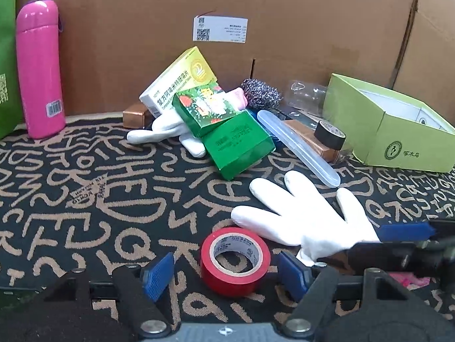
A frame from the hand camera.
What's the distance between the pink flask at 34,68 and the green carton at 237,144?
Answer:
Roughly 28 centimeters
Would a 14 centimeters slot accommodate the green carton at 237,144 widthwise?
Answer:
Yes
